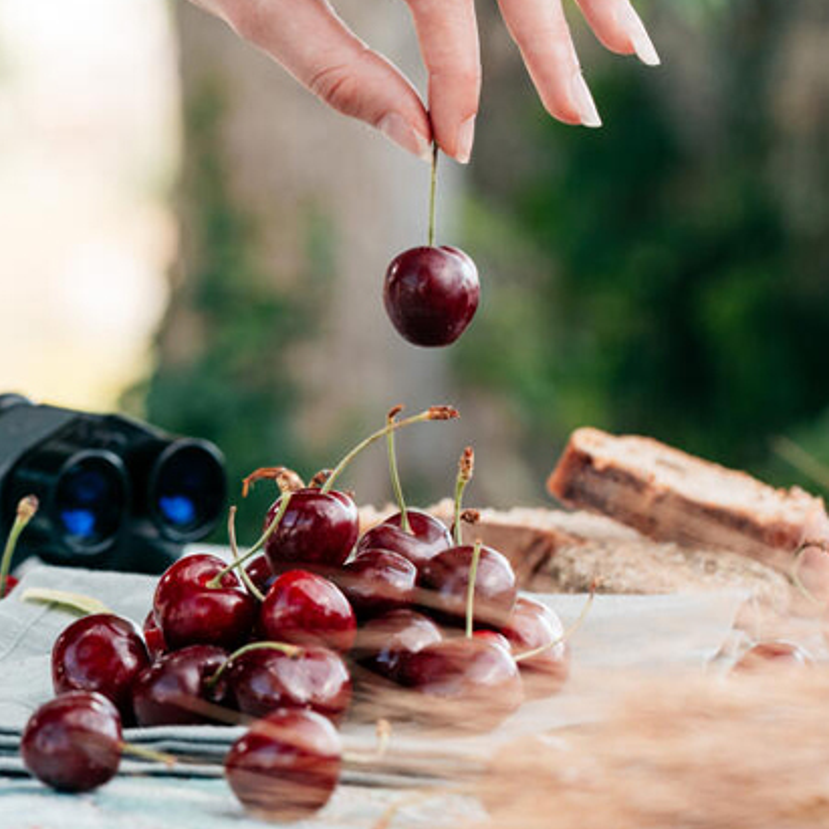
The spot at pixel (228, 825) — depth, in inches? 18.5 in.
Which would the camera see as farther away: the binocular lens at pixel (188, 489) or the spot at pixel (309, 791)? The binocular lens at pixel (188, 489).
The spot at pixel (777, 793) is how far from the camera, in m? 0.421 m.
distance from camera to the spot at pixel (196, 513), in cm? 75.7 cm.
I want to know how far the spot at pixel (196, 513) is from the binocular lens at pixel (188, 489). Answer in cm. 1.0 cm.
